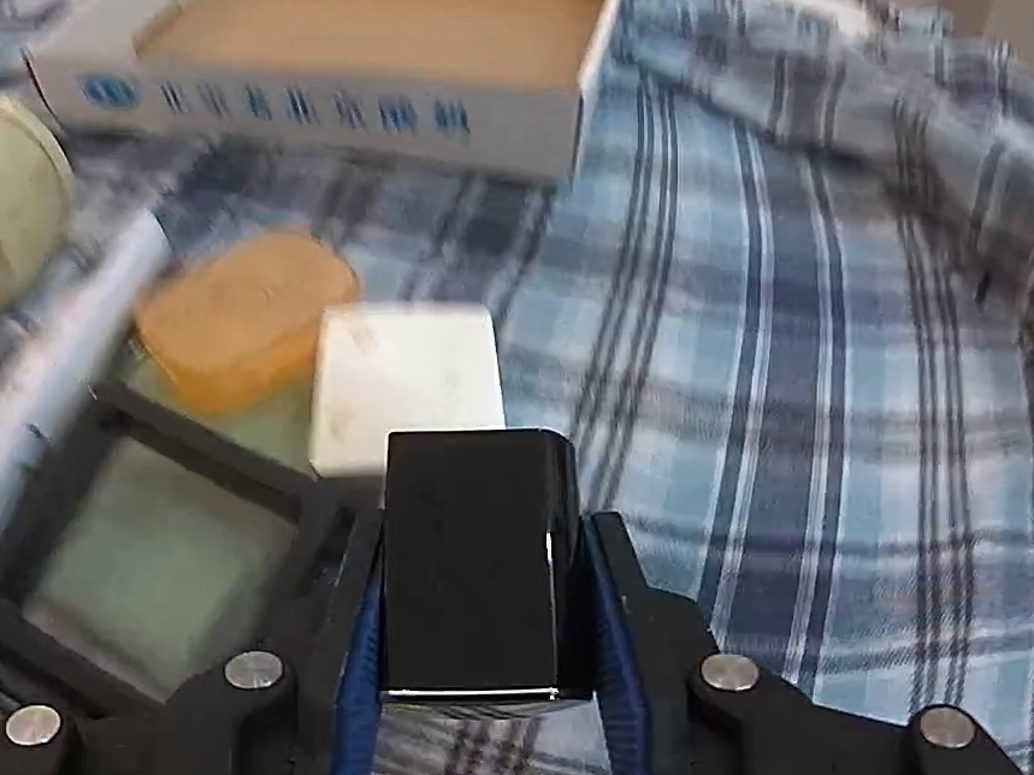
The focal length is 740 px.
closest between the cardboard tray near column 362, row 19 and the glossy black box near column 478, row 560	the glossy black box
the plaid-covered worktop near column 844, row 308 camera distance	22 cm
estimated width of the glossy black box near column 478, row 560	3 cm
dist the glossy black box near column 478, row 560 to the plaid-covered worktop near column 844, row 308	17 cm
